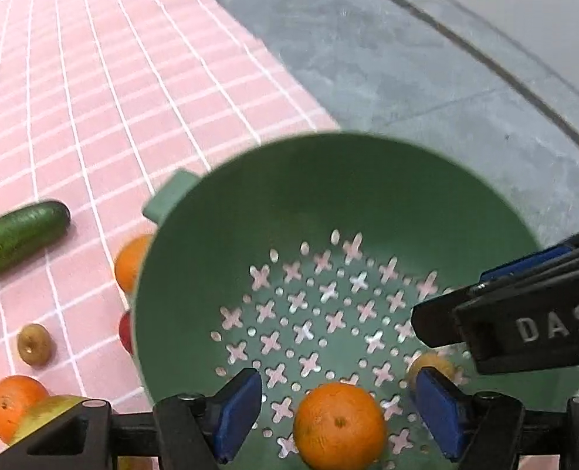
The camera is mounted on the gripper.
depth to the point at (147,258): 8 inches.
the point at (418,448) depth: 8 inches.
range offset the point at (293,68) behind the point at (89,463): 40 inches.
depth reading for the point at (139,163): 13 inches.
